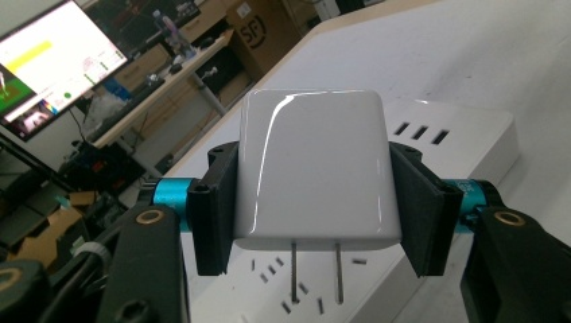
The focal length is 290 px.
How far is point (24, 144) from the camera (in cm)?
245.8
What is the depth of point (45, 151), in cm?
251.2
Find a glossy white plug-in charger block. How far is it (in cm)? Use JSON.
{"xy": [315, 198], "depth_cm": 7.5}
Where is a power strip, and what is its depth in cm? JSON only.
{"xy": [465, 137], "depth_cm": 16.4}
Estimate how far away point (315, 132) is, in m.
0.083
